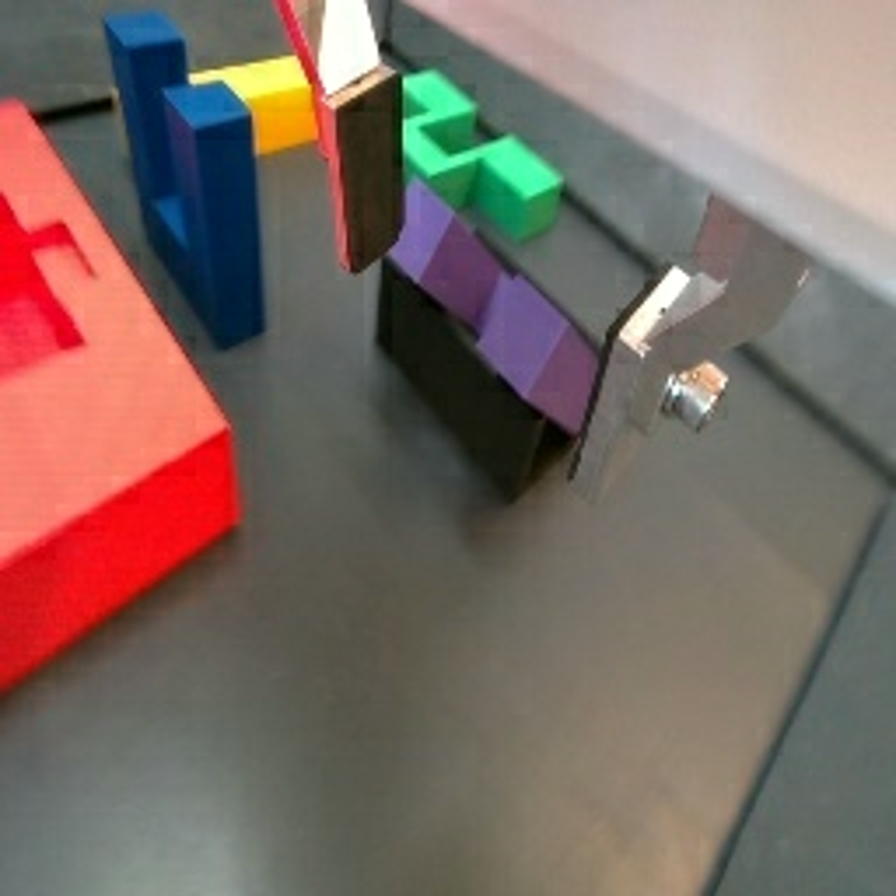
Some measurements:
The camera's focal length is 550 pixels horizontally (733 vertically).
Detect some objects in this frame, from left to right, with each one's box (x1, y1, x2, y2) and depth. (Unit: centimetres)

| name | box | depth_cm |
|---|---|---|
| red box | [0, 102, 238, 690] | 20.2 |
| blue block | [105, 10, 262, 346] | 25.2 |
| yellow block | [189, 56, 318, 154] | 41.7 |
| green block | [469, 136, 564, 242] | 41.5 |

